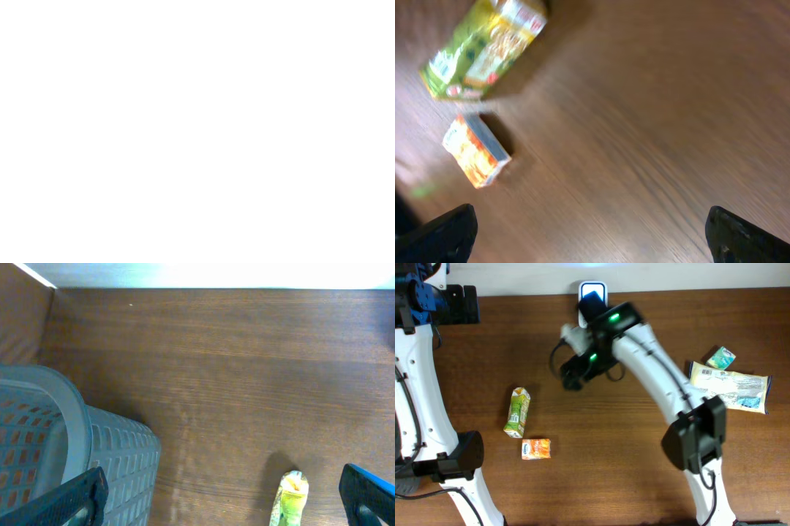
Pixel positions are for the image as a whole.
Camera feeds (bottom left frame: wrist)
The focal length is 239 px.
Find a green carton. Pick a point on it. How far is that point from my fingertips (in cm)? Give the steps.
Where the fingertips would meet: pixel (223, 478), depth ≈ 9.5 cm
Green carton: pixel (290, 498), depth ≈ 38.4 cm
Forward = object depth − fingertip depth = 38.4 − 9.5 = 28.9 cm
Right of the fingertips ≈ 10.7 cm
Down from the fingertips ≈ 13.5 cm
Total distance = √(forward² + right² + down²) = √(28.9² + 10.7² + 13.5²) = 33.6 cm
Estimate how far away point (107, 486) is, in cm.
9.9
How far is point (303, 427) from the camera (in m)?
0.438
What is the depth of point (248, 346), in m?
0.483
